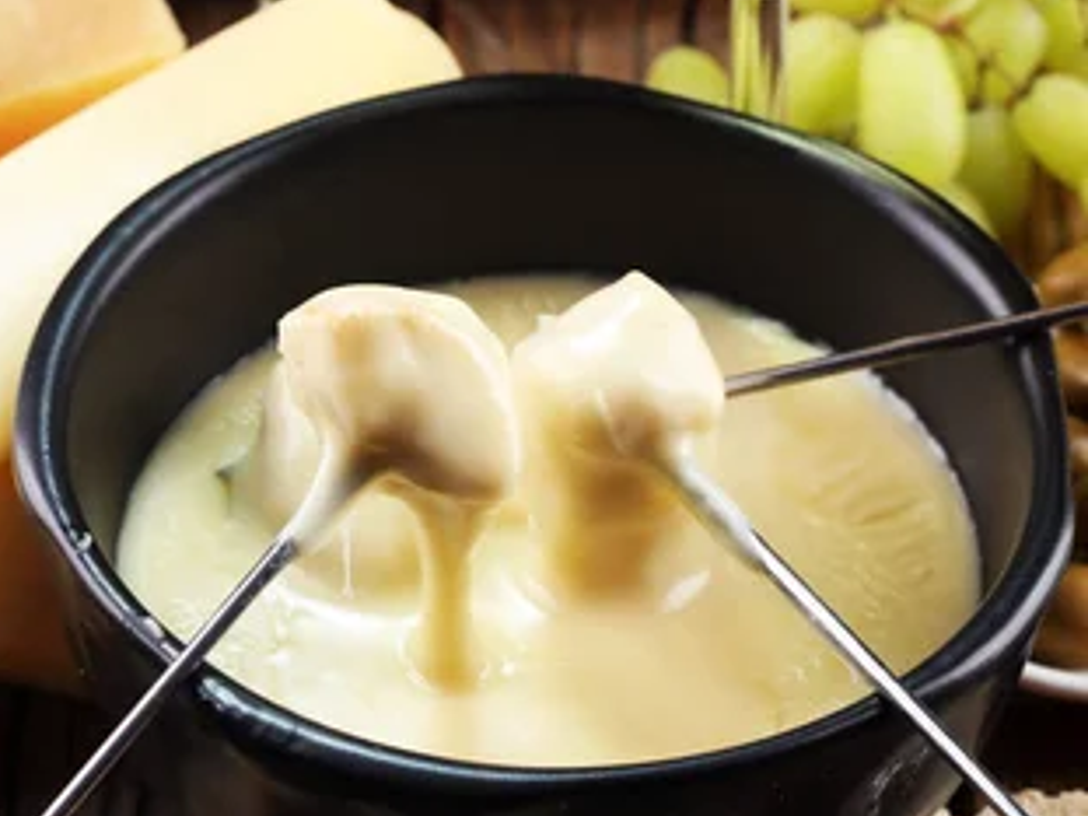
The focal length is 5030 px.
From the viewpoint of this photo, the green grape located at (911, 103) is 69 cm away.
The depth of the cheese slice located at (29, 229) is 66 cm.
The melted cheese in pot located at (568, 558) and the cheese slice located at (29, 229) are 10 cm apart.
